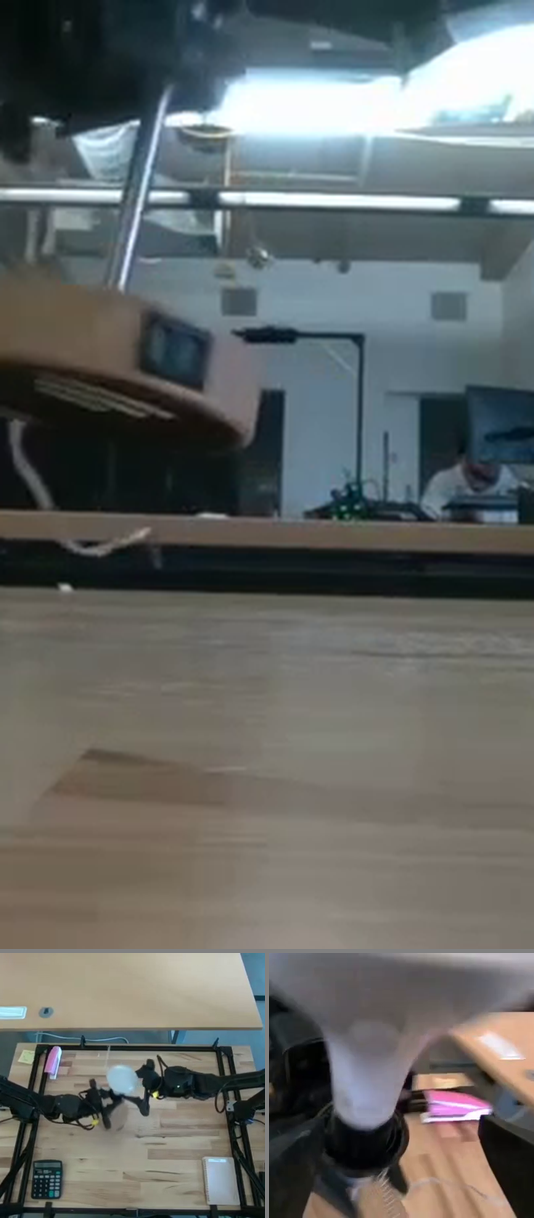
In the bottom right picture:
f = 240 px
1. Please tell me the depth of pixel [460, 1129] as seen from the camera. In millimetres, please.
561
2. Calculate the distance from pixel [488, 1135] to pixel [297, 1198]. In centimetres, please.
7.8
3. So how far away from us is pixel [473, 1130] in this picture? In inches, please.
22.0
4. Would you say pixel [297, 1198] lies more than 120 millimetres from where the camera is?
No.
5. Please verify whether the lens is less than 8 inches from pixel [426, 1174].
No.
